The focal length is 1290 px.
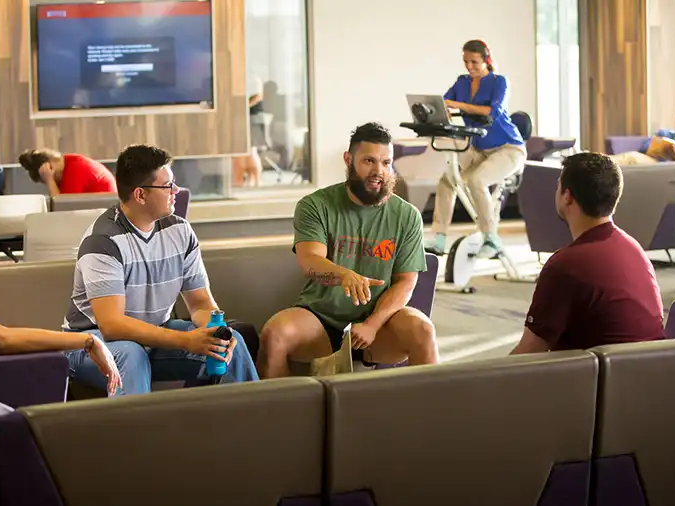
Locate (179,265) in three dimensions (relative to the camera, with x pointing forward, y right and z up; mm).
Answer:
(4122, -506, -40)

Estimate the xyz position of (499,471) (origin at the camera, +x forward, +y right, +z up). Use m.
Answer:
(2.94, 0.37, -0.50)

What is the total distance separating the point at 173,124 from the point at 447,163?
3.57m

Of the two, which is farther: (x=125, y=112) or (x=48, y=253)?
(x=125, y=112)

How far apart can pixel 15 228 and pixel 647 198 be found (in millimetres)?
4018

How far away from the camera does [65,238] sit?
536 centimetres

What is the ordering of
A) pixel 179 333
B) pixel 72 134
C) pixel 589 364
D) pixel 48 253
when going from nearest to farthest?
pixel 589 364 < pixel 179 333 < pixel 48 253 < pixel 72 134

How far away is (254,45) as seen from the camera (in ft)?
38.7

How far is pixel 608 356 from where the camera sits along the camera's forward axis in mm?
2965

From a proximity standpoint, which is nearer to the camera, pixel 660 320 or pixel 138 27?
pixel 660 320

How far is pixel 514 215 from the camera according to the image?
11963 mm

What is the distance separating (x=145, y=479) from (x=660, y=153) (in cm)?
840

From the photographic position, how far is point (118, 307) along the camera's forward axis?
3871 millimetres

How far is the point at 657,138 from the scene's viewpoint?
1052 cm

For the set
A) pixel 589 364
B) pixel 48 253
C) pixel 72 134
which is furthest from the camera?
pixel 72 134

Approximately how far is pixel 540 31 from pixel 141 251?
934 cm

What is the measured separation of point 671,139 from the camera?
35.1 ft

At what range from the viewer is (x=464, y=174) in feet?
27.7

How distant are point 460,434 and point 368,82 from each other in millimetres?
9382

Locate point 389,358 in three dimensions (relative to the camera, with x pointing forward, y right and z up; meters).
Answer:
(4.39, 0.18, -0.36)

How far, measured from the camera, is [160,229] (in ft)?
13.5

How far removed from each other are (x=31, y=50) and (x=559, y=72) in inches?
205

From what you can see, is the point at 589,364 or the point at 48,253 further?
the point at 48,253
